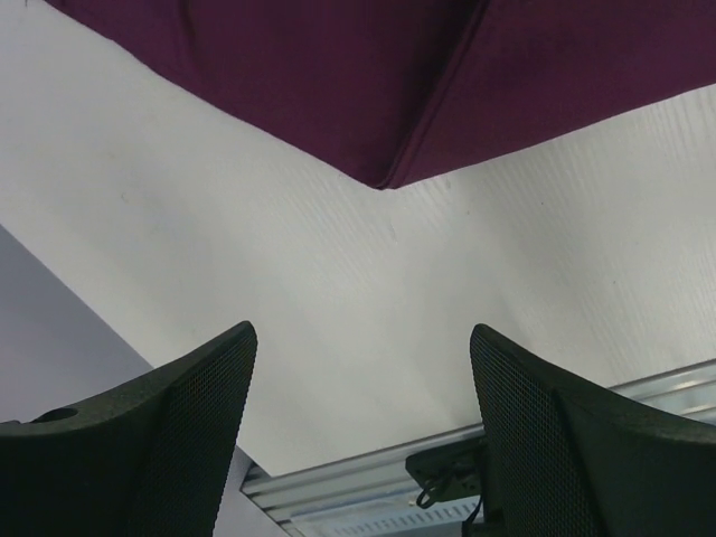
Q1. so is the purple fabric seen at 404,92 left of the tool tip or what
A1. No.

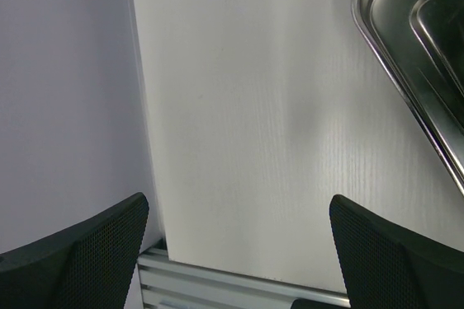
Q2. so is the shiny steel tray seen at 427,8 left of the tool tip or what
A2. No.

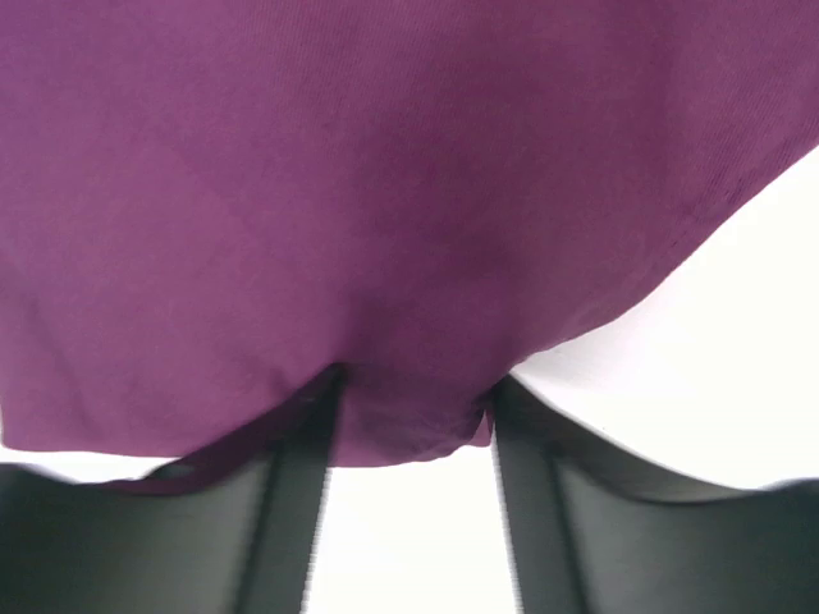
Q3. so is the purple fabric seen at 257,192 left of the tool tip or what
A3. Yes.

